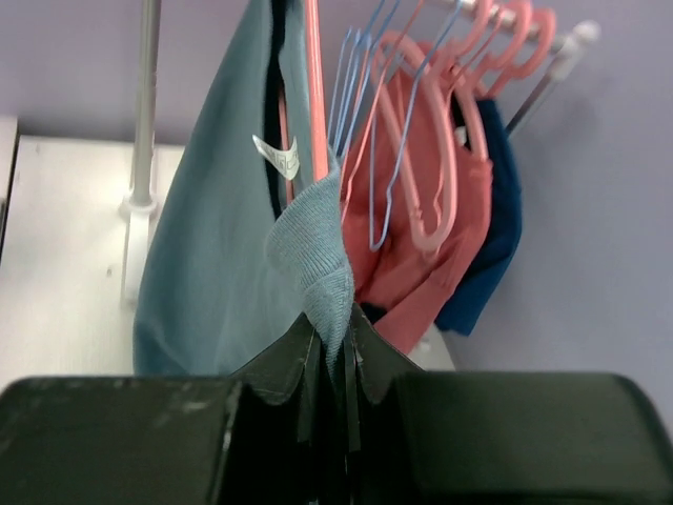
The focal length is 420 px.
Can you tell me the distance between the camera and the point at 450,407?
0.107 feet

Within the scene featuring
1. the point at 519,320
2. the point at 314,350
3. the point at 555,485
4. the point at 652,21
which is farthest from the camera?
the point at 519,320

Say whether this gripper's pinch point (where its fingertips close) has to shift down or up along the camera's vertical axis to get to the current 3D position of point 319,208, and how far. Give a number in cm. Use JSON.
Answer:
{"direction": "up", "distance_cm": 3.2}

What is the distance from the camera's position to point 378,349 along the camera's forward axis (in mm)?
96

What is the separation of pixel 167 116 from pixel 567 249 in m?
0.74

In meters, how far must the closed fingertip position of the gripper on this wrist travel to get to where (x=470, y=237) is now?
0.35

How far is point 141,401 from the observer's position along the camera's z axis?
0.108 ft

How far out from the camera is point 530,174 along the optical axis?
64.0 cm

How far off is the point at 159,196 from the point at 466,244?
54.8cm

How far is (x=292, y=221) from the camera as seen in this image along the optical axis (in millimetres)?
117

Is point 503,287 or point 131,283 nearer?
point 131,283

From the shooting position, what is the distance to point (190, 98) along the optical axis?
0.78m

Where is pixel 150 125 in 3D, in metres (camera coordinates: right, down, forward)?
(-0.251, -0.172, 0.568)

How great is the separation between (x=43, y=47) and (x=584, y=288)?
34.66 inches

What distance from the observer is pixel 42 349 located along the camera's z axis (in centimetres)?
54.2

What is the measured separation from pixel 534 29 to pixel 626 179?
8.70 inches

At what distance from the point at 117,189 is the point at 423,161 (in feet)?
1.73

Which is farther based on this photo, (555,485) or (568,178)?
(568,178)

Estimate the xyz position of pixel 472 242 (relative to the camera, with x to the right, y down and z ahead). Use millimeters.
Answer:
(158, -9, 467)

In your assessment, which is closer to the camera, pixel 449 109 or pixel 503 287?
pixel 449 109

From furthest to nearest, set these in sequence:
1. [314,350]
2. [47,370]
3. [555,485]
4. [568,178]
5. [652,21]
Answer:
[568,178] > [47,370] > [652,21] > [314,350] > [555,485]

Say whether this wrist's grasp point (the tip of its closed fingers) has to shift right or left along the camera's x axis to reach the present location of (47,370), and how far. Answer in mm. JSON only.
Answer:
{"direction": "left", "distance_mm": 370}

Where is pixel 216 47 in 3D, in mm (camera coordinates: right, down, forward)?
(-202, -351, 712)

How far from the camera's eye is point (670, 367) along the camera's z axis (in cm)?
47.8

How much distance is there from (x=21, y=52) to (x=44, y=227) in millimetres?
274

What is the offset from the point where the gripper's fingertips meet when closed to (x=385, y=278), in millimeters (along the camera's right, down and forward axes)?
(83, 22, 507)

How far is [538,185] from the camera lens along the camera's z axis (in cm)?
62.8
